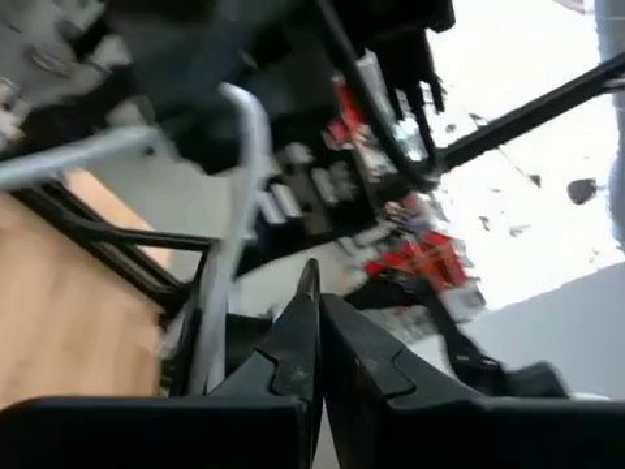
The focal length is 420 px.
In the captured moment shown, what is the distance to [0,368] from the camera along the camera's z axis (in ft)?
1.490

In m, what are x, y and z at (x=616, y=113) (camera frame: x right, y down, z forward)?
(2.031, -0.809, 3.013)

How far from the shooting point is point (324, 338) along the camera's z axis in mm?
90

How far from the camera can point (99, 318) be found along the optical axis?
0.628 metres

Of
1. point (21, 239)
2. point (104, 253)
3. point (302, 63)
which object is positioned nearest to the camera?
point (302, 63)

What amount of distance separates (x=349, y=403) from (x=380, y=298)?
0.785 meters

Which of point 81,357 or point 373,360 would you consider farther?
point 81,357

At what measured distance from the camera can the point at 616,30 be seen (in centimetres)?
262.5

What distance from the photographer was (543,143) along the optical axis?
383.2 centimetres

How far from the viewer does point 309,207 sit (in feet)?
0.598

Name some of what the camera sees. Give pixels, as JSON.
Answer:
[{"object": "thin white cord", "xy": [251, 146]}]

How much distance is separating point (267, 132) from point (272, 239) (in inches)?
2.20

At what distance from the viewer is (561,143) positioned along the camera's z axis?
3.739 meters

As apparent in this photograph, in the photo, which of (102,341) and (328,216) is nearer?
(328,216)

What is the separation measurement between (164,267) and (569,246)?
12.598ft

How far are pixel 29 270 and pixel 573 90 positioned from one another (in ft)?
2.635

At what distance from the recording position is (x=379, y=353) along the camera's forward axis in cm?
7.2

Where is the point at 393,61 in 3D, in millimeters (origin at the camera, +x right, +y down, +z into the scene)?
(33, -71, 178)
